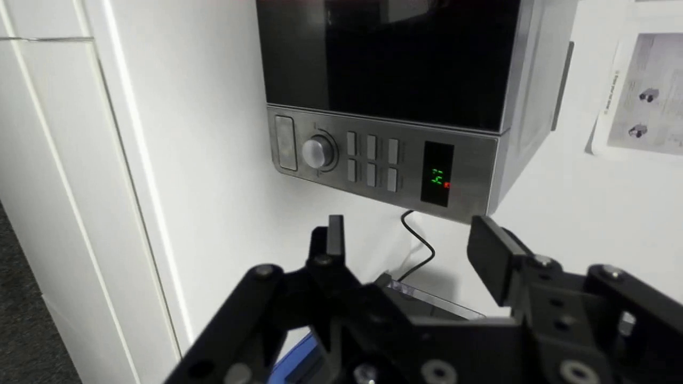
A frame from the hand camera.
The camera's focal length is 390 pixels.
Question: How much is the width of the display located at x=437, y=164 (cm)?
Answer: It's about 2.2 centimeters across.

Question: In the real world, how long is the display located at x=437, y=164 (cm)?
Answer: It measures roughly 4.9 centimeters.

Question: Length of the straight line joining the display located at x=437, y=164 and the round knob located at x=318, y=150 (cm)?
Answer: They're about 11.4 centimeters apart.

